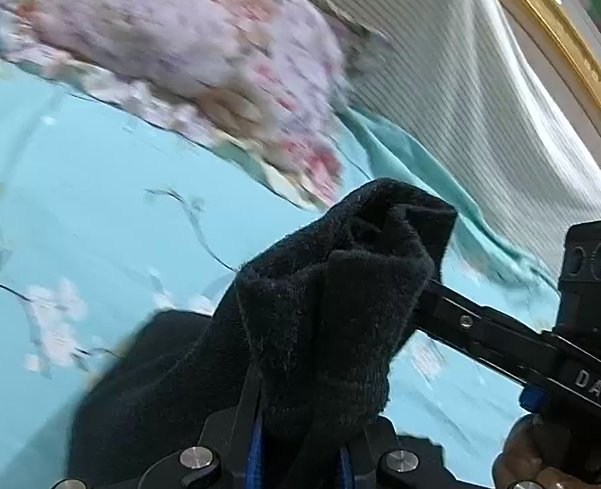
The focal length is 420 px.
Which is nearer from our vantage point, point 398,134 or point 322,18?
point 322,18

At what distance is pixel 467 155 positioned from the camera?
68.6 cm

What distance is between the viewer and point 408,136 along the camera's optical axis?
0.653 m

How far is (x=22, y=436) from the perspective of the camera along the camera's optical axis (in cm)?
17.2

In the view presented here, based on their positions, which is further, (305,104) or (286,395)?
(305,104)

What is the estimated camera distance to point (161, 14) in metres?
0.395

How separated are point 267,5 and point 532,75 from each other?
1.650 feet

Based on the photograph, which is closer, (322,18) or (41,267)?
(41,267)

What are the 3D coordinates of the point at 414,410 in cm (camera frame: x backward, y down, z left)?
(-39.5, 16.9, -11.8)

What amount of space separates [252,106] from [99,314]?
11.98 inches

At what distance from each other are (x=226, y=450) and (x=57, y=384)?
0.606 ft

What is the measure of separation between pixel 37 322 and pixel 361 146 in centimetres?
51.5

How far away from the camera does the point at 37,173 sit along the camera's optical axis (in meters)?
0.281

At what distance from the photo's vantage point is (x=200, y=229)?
0.365 meters

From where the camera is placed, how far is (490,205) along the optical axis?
0.752m

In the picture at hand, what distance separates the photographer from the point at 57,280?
0.810 feet

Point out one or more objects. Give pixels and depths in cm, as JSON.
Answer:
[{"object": "pink floral pillow", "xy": [199, 38], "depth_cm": 41.6}, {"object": "pants", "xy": [322, 316], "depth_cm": 9.1}]

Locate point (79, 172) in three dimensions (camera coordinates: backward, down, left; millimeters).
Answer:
(-310, -62, 183)
